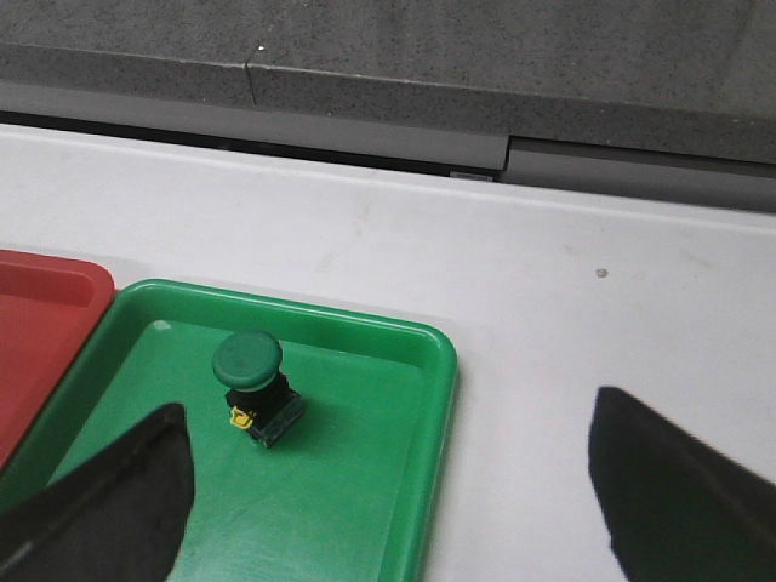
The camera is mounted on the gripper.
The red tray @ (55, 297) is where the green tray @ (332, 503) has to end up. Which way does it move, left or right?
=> Left
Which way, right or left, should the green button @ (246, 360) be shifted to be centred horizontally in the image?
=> Right
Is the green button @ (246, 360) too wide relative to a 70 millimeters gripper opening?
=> No
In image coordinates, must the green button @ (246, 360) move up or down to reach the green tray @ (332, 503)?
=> Down
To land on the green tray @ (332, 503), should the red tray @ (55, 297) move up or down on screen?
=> Down
